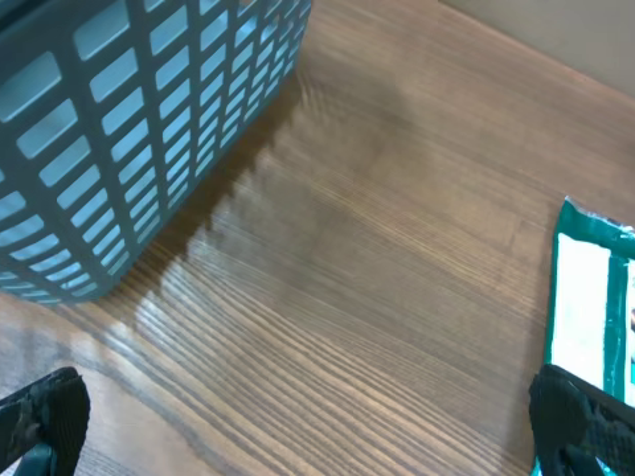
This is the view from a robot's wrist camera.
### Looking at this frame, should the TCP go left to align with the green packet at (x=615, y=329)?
no

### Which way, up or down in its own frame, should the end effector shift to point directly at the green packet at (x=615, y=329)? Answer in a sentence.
In the gripper's own frame, pointing straight at the green packet at (x=615, y=329) requires the gripper to move down.

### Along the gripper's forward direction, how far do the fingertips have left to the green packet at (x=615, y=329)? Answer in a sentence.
The remaining forward travel before the fingers are even with the green packet at (x=615, y=329) is 24.4 centimeters.

